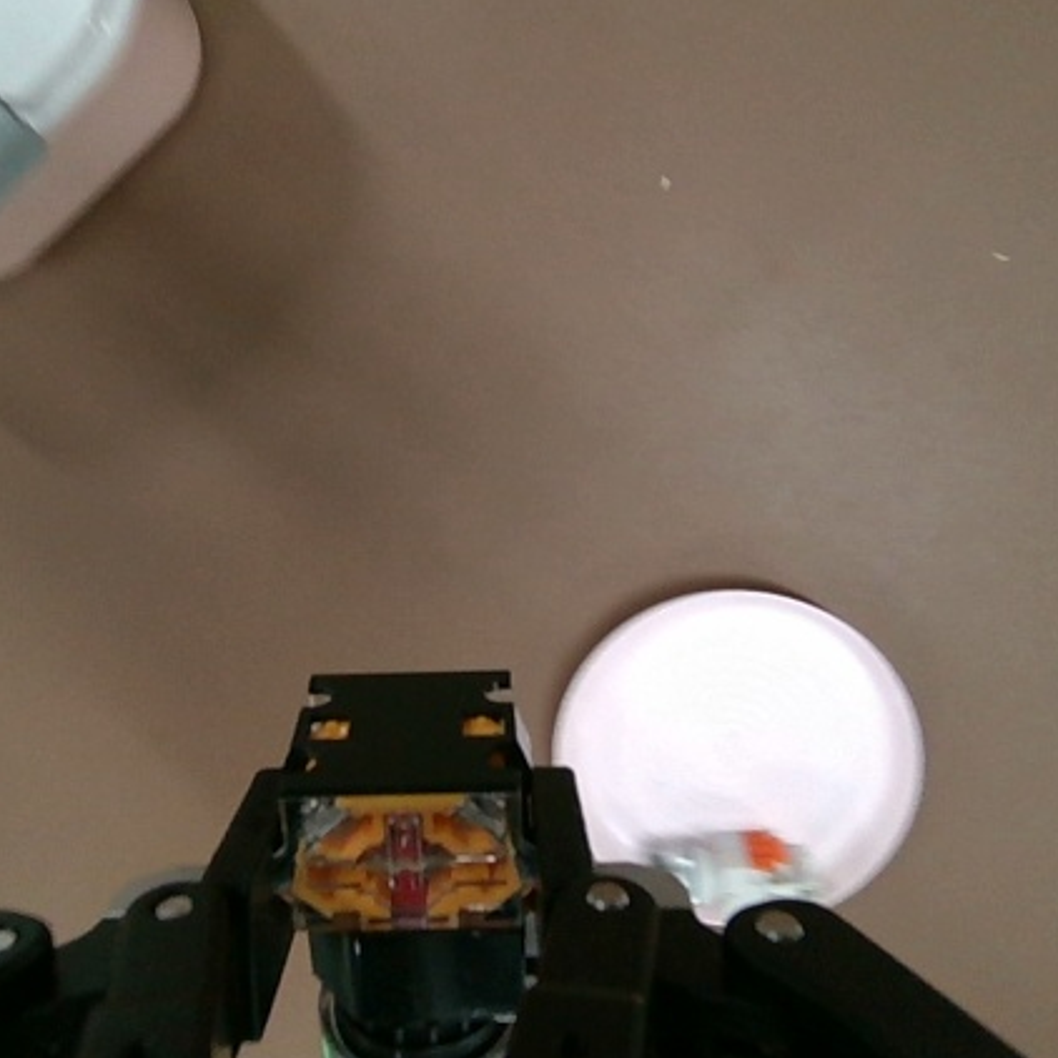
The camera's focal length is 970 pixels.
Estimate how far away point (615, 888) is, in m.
0.12
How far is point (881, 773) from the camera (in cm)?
50.6
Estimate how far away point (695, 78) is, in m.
0.48
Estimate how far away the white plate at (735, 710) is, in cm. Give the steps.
Physical span ≈ 18.7 cm
Edges: (563, 705), (920, 769)
Apparent span = √((920 - 563)² + (769 - 705)²) = 363 px
Depth = focal length · physical span / apparent span = 970 · 18.7 / 363 = 50.0 cm
